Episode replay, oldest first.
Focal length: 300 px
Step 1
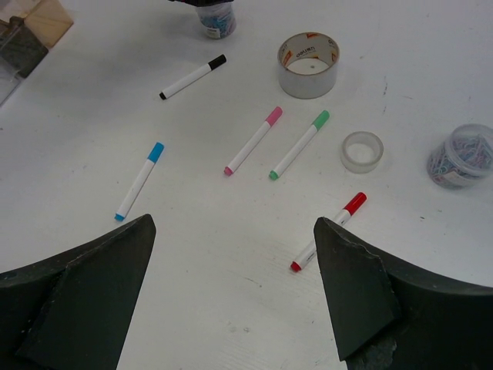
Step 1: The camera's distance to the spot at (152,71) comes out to 507 millimetres.
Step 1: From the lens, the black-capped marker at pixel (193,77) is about 478 millimetres away.
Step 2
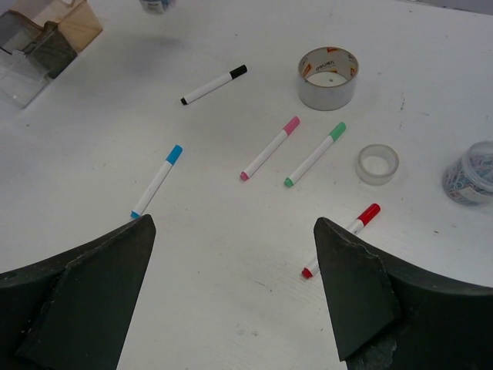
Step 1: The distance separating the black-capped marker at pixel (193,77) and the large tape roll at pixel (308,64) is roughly 181 millimetres.
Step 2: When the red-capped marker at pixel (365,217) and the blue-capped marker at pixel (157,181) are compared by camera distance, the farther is the blue-capped marker.
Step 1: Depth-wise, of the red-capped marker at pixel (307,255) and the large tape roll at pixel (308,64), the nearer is the red-capped marker.
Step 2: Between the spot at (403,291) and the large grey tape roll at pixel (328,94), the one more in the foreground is the spot at (403,291).
